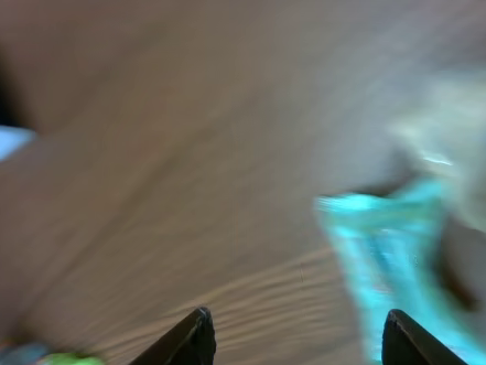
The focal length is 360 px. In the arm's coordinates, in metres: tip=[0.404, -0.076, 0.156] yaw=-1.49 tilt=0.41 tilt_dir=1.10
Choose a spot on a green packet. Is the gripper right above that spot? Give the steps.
Green packet: pixel (381, 229)
Going straight down, the gripper lands at: (381, 200)
Offset right in the image ≈ 0.001 m
Offset up in the image ≈ -0.020 m
Image right, in the arm's axes = (cos(yaw), sin(yaw)) = (cos(-1.49), sin(-1.49)) = (0.081, -0.997)
Image up, in the arm's axes = (-sin(yaw), cos(yaw)) = (0.997, 0.081)
Move = offset right · image right + offset up · image up = 0.001 · (0.081, -0.997) + (-0.020) · (0.997, 0.081) = (-0.020, -0.003) m
Target = tip + move = (0.404, -0.076) + (-0.020, -0.003) = (0.384, -0.079) m
Length of the move = √((-0.020)² + (-0.003)²) = 0.02022 m
Lined up (within 0.02 m)? 0.02022 ≥ 0.02, so no
